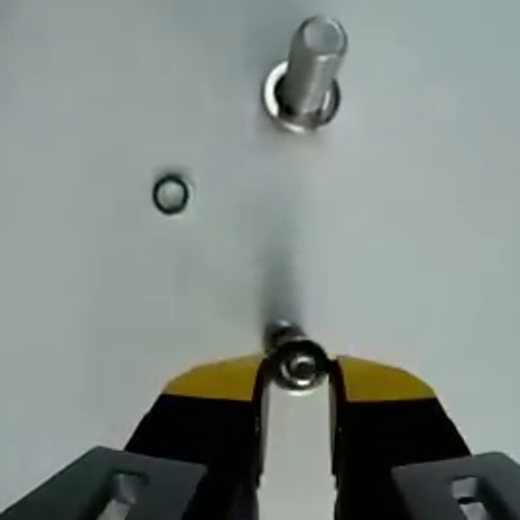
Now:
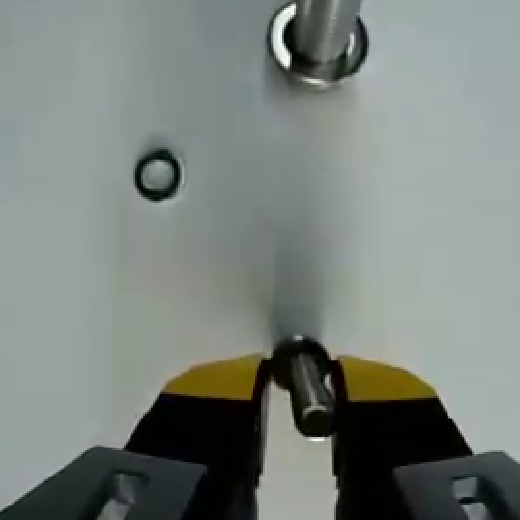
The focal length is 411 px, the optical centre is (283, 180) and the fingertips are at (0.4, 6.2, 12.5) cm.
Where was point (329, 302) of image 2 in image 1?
[308, 305]
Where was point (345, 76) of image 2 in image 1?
[321, 125]
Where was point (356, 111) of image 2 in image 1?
[335, 148]
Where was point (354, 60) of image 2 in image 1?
[329, 112]
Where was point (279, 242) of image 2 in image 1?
[267, 253]
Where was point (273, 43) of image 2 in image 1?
[265, 94]
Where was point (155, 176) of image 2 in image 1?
[169, 195]
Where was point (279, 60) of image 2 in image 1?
[269, 110]
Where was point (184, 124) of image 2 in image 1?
[189, 153]
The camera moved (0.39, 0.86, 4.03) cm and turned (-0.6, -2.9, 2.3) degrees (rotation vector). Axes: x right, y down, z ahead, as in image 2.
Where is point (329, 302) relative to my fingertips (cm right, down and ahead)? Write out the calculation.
Match in image 1: (308, 305)
Lens distortion: small
Corrected for the turn = (308, 305) rotated by (0.6, 2.9, -2.3) degrees = (334, 299)
Parallax in x = 334 - 329 = 5 px, too small to triangulate
Depth by eye ≈ 13.7 cm
Right of the camera = (x - centre x) * depth / focal length = (329 - 283) * 13.7 / 411 = 1.5 cm
Down from the camera = (y - centre y) * depth / focal length = (302 - 180) * 13.7 / 411 = 4.1 cm
Offset = (right, down, depth) - fingertips = (1.5, 4.1, 13.7) - (0.4, 6.2, 12.5) = (1.1, -2.1, 1.2) cm
Between the fingers? no
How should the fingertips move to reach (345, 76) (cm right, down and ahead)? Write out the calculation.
Match in image 1: (321, 125)
Lens distortion: small
Corrected for the turn = (321, 125) rotated by (0.6, 2.9, -2.3) degrees = (340, 118)
Parallax in y = 118 - 76 = 42 px
Pixels from centre = 118 - 180 = -62 px
Depth = (focal length * move down - pixels from centre * move ahead) / parallax = (411 * 0.86 - (-62) * 4.03) / 42 = (353.46 - (-249.86)) / 42 = 603.32 / 42 = 14.4 cm
Right of the camera ≈ 2.2 cm
Down from the camera ≈ -3.8 cm
Offset = (right, down, depth) - fingertips = (2.2, -3.8, 14.4) - (0.4, 6.2, 12.5) = (1.8, -10.0, 1.9) cm
Between the fingers? no
